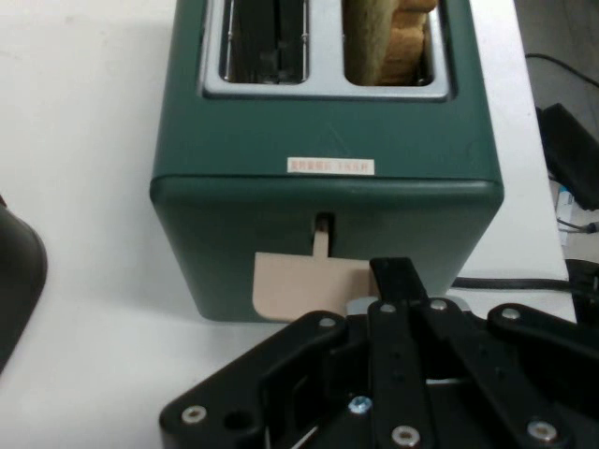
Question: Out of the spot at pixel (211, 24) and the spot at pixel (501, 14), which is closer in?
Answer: The spot at pixel (211, 24)

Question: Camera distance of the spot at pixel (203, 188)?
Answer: 20.8 centimeters

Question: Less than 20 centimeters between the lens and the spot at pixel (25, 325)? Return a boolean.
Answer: False

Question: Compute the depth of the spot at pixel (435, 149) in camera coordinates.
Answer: 21.3 centimeters

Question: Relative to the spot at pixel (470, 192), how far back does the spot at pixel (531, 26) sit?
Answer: 111.4 centimeters

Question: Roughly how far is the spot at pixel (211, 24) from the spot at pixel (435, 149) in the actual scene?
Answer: 10.7 centimeters

